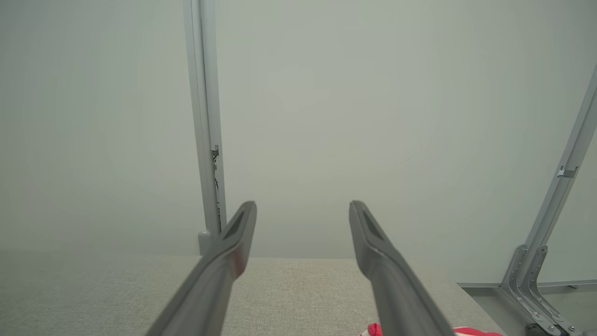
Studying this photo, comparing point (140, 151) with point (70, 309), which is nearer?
point (70, 309)

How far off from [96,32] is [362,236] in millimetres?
764

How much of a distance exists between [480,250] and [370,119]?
1.844 feet

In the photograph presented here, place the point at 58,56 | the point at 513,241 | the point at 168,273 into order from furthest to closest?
1. the point at 513,241
2. the point at 58,56
3. the point at 168,273

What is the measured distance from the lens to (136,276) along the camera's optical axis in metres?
0.330

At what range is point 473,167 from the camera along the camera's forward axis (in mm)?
629

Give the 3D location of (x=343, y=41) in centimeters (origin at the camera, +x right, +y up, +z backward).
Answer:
(10.7, 34.0, -53.3)

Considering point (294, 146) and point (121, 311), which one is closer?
point (121, 311)

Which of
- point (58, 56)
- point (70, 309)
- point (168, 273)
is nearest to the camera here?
point (70, 309)

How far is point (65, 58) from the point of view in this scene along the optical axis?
0.532m

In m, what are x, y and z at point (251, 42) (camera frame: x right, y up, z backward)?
(-0.110, 0.338, -0.533)

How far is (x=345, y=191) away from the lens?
25.69 inches

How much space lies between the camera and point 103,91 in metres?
0.559

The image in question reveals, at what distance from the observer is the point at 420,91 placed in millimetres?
568

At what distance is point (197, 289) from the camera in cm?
6.2

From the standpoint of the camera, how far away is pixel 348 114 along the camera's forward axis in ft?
1.924

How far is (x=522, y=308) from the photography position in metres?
0.662

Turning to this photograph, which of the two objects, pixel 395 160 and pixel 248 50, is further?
pixel 395 160

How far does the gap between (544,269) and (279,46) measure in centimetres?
106.1

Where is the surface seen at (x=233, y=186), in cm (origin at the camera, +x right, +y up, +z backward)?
(-18.3, 0.1, -64.7)

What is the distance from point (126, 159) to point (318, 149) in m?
0.522

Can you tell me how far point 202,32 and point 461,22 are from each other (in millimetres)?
607

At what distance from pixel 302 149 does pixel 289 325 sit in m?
0.436
